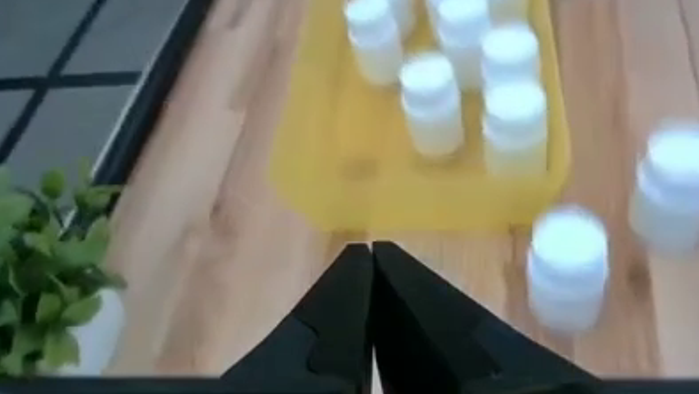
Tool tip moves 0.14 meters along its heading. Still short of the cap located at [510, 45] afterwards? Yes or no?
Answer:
Yes
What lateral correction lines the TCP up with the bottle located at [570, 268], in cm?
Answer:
Right: 10.9 centimeters
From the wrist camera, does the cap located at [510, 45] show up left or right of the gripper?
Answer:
Right
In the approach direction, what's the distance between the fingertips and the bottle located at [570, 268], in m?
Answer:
0.148 meters
